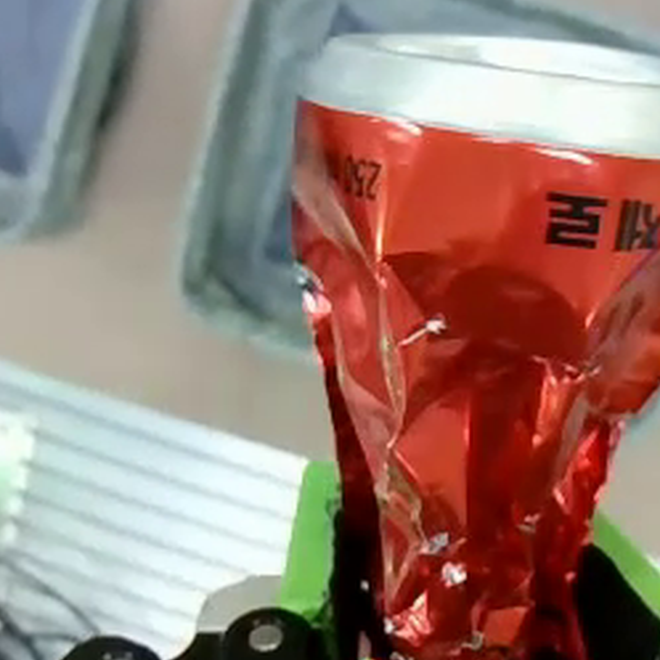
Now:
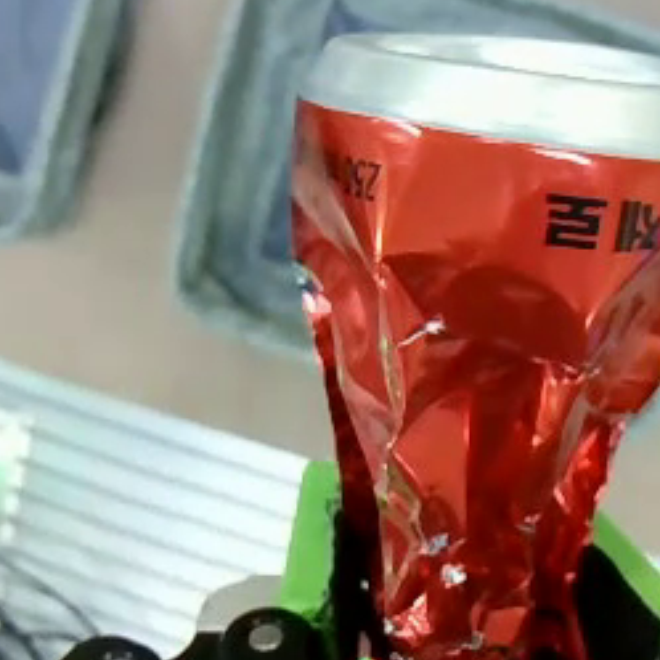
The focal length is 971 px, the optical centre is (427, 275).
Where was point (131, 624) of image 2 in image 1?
[131, 624]
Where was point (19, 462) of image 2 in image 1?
[23, 464]
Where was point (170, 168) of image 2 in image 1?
[176, 170]
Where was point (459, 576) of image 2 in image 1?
moved
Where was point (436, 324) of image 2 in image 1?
moved
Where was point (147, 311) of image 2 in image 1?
[152, 313]
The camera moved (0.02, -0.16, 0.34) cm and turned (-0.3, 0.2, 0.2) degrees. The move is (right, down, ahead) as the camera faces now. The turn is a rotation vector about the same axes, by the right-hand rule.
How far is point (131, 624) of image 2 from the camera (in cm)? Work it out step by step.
Match in image 1: (131, 624)
Lens distortion: too large to triangulate
Depth by eye: about 79.3 cm
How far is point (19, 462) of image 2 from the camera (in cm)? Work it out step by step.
Match in image 1: (23, 464)
Lens distortion: too large to triangulate
Depth by eye: about 76.3 cm
